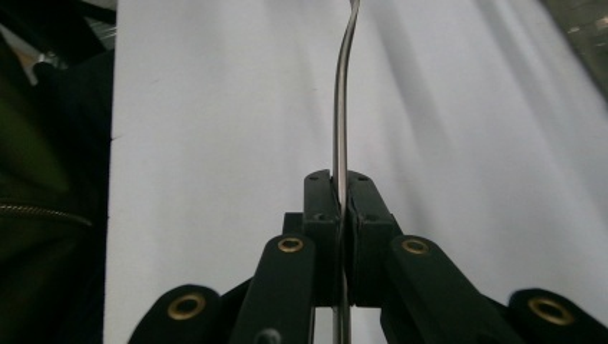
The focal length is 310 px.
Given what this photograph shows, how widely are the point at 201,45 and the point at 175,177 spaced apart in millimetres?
93

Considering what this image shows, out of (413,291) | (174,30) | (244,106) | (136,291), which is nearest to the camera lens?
(413,291)

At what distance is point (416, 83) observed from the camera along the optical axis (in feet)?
0.556

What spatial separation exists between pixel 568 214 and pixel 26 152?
1.094 ft

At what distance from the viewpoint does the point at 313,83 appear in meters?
0.180

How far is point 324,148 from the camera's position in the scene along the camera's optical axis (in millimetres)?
165

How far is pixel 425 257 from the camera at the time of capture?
65 millimetres

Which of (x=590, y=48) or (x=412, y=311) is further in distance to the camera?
(x=590, y=48)

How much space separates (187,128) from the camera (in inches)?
7.25

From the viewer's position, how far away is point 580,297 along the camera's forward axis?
0.405 ft

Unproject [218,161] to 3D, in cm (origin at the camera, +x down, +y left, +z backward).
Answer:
(-0.6, 4.7, -17.3)

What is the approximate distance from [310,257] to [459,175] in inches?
4.39

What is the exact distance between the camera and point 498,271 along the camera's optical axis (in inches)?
5.17

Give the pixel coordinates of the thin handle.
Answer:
(342, 108)

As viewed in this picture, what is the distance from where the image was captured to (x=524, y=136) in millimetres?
150

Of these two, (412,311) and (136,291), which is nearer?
(412,311)

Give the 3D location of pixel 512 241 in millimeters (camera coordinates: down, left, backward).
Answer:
(30, -91, -134)

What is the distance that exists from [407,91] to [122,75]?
184mm
